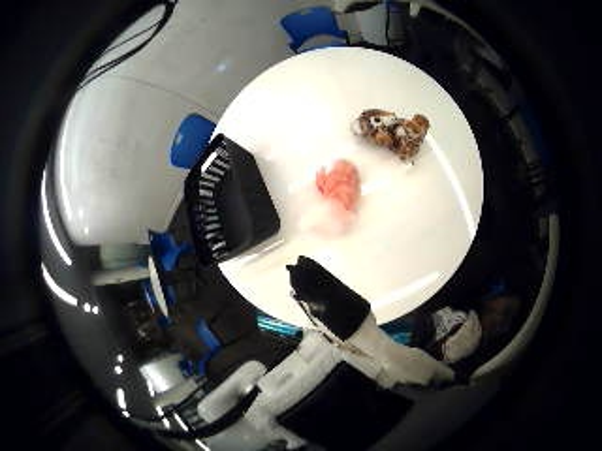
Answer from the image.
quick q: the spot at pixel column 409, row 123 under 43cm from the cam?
yes
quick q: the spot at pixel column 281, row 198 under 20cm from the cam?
no
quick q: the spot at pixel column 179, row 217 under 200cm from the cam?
no
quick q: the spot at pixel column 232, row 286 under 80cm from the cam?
no
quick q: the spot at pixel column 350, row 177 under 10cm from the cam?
no
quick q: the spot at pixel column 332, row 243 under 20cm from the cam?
no
